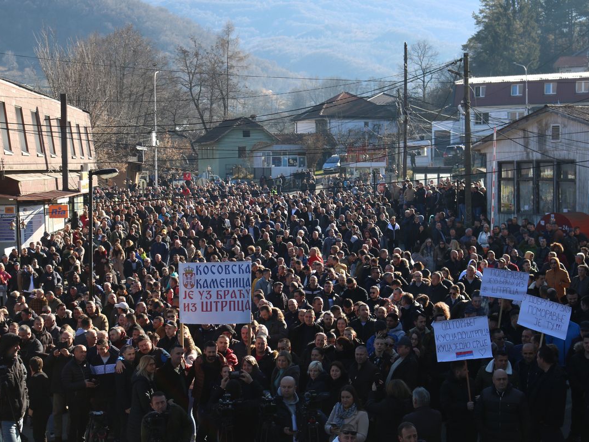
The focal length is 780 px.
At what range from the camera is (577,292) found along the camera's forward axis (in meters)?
12.7

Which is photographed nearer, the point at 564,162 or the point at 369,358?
the point at 369,358

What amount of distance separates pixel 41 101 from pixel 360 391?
24011mm

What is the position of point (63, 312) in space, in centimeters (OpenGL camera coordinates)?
(-391, -155, -1328)

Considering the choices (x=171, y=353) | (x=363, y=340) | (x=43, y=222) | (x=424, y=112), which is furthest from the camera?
(x=424, y=112)

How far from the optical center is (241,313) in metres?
10.4

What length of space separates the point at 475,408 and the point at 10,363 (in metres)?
5.72

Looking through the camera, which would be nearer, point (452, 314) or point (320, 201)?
point (452, 314)

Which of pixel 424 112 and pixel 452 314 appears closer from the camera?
pixel 452 314

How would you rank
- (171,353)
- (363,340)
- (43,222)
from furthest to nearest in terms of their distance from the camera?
(43,222)
(363,340)
(171,353)

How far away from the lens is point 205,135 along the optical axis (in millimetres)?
77469

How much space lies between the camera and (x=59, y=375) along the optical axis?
1013cm

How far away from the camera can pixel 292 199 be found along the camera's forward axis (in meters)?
32.2

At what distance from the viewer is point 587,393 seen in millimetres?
8678

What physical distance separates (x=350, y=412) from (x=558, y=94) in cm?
6478

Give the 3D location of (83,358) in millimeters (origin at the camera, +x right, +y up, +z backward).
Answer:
(-2650, -1726, -9848)

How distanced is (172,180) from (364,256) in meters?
42.5

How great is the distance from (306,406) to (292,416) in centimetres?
32

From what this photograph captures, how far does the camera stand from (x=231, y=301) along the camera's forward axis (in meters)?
10.4

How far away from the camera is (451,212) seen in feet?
91.1

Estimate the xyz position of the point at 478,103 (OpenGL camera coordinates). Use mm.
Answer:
(16548, 10528, -70147)

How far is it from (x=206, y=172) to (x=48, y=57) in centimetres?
1693

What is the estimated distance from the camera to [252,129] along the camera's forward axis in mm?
73106
